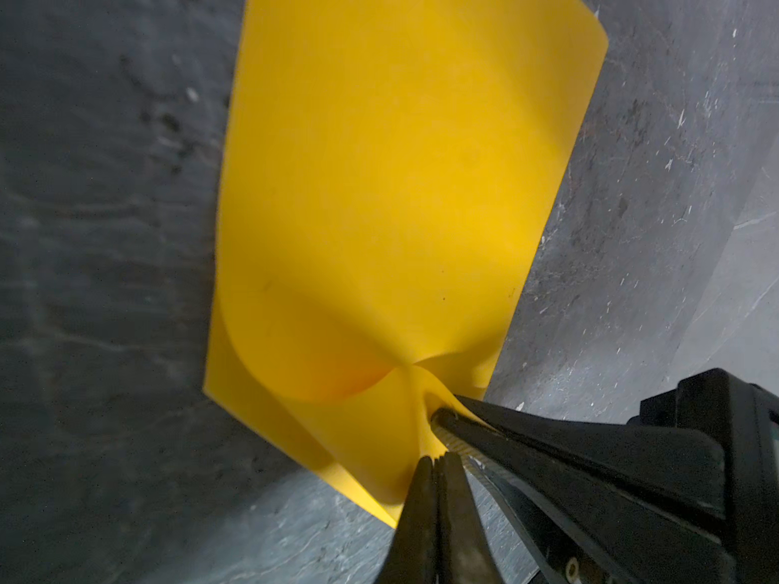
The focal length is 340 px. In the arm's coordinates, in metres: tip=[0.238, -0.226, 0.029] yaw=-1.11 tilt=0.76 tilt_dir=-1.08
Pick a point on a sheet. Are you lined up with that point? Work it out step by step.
Sheet: at (401, 182)
Spot straight below the gripper: (410, 454)
Offset right in the image ≈ 0.005 m (measured in the arm's xy plane; from this camera angle, the point appears left of the landing spot)
Offset up in the image ≈ 0.073 m
Image right, in the arm's axes = (cos(yaw), sin(yaw)) = (cos(-1.11), sin(-1.11)) = (0.445, -0.896)
Image up, in the arm's axes = (-sin(yaw), cos(yaw)) = (0.896, 0.445)
Move = offset right × image right + offset up × image up = 0.005 × (0.445, -0.896) + 0.073 × (0.896, 0.445) = (0.068, 0.028) m
Target = tip + move = (0.238, -0.226) + (0.068, 0.028) = (0.306, -0.198) m
Distance to move = √(0.068² + 0.028²) = 0.074 m
Lined up (within 0.02 m)? 0.074 ≥ 0.02, so no
